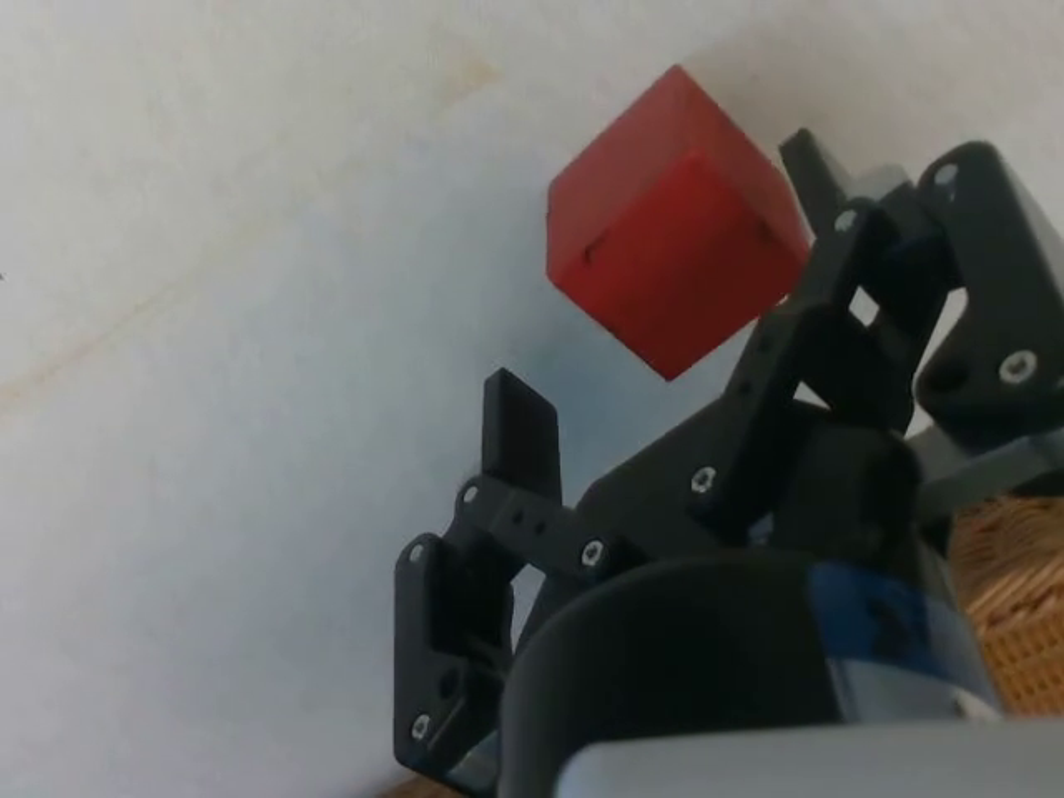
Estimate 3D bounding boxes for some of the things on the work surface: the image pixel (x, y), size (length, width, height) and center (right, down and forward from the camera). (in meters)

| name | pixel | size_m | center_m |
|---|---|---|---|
| red cube | [672, 230] | [0.050, 0.049, 0.051] | [0.037, -0.048, 0.268] |

